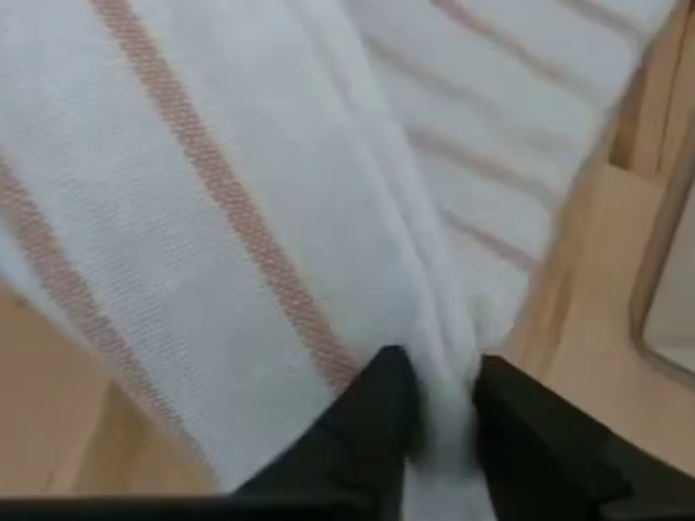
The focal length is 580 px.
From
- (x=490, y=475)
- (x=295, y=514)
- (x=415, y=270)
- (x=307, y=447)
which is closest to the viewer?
(x=295, y=514)

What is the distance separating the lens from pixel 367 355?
11.3cm

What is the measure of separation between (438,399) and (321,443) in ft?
0.11

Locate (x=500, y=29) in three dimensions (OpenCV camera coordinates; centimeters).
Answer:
(5.0, -7.6, 18.6)

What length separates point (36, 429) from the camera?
0.536ft

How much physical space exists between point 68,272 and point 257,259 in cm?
3.9

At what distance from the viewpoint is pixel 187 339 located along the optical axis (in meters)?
0.12

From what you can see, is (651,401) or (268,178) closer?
(268,178)

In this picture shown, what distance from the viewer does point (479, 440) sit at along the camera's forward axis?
9.4 cm

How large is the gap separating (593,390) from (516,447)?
126mm

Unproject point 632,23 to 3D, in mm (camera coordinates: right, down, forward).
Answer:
(102, -85, 198)

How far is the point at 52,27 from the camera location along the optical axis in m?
0.12

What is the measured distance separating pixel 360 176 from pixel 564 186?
0.324 feet

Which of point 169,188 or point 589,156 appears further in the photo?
point 589,156

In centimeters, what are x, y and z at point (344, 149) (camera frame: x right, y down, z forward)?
(0.0, -2.3, 12.2)

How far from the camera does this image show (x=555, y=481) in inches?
2.54

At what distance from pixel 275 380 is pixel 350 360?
16mm

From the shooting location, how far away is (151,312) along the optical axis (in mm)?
120

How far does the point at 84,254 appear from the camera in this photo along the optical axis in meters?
0.12

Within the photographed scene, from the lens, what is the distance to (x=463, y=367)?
0.10 m

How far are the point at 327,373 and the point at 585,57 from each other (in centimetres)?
14.8

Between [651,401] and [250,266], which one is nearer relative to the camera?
[250,266]

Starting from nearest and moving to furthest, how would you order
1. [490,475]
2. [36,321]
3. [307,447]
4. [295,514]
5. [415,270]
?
[295,514] → [307,447] → [490,475] → [415,270] → [36,321]
